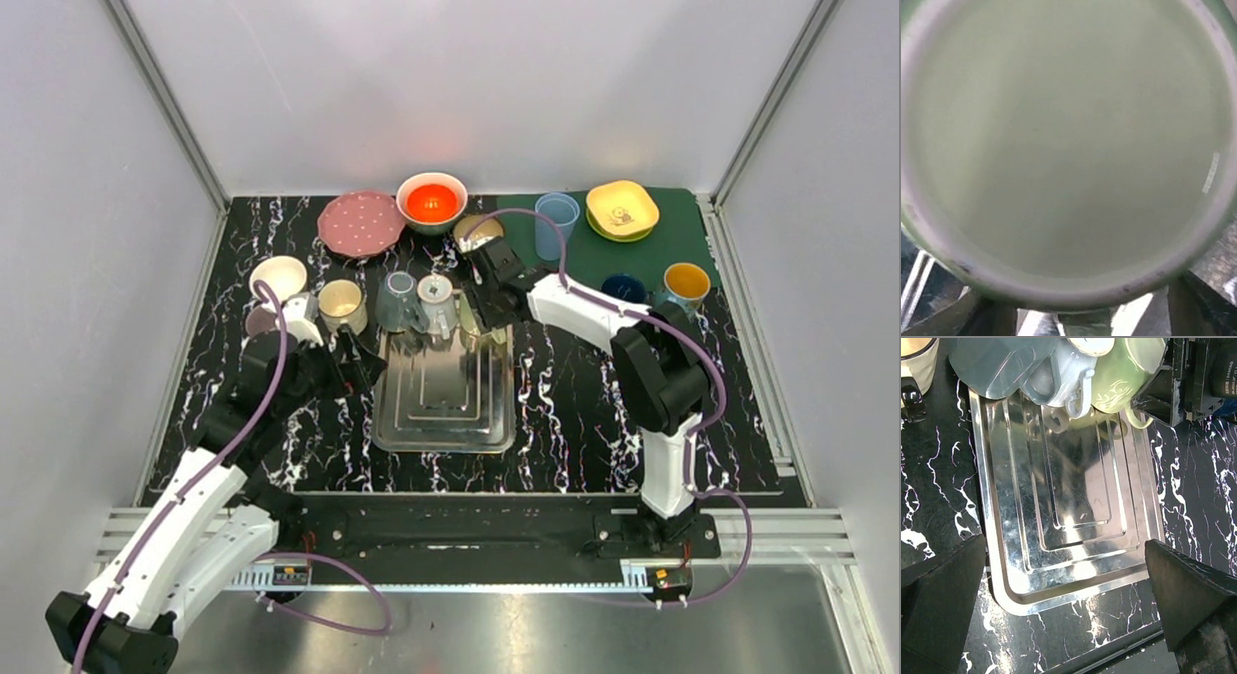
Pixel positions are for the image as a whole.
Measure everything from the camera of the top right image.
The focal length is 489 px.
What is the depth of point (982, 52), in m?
0.089
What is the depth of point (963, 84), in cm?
9.1
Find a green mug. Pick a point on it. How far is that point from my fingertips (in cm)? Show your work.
Where the fingertips would meet: at (1092, 276), depth ~ 14.9 cm
Green mug: at (1068, 122), depth ~ 9.4 cm
Forward = object depth - fingertip depth = 9.4 - 14.9 = -5.5 cm
Right of the fingertips ~ -0.4 cm
Down from the fingertips ~ -3.7 cm
Straight-line distance = sqrt(forward**2 + right**2 + down**2) = sqrt((-5.5)**2 + (-0.4)**2 + (-3.7)**2) = 6.6 cm
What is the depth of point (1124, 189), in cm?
9.8
